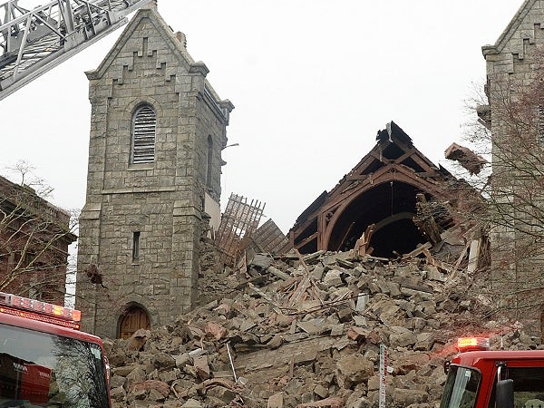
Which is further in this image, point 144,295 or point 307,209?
point 307,209

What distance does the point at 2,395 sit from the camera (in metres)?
6.72

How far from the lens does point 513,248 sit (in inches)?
748

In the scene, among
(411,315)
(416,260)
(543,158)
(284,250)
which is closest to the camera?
(543,158)

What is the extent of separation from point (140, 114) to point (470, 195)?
22362 mm

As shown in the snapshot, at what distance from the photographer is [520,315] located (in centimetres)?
1800

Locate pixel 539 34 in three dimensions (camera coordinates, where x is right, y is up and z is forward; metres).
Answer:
(9.90, 6.27, 34.57)

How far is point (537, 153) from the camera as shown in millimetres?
17720

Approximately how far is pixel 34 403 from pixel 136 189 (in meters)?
30.7

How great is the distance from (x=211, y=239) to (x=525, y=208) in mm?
21864

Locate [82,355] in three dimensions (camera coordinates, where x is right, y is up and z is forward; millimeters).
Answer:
(-1497, -1204, 7637)

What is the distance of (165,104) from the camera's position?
3800 cm

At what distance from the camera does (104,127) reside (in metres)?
38.5

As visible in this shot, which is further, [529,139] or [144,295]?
[144,295]

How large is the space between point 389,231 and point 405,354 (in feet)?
73.8

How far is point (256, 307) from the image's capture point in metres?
32.8

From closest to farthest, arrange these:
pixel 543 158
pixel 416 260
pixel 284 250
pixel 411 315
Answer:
pixel 543 158, pixel 411 315, pixel 416 260, pixel 284 250

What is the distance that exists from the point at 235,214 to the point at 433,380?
61.9ft

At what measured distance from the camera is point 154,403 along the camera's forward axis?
25.8m

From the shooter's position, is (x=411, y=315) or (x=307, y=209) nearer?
(x=411, y=315)

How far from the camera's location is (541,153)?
57.8 feet

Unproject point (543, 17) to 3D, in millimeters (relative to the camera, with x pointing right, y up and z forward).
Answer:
(10140, 6959, 34796)

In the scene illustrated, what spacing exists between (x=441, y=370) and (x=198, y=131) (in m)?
17.4
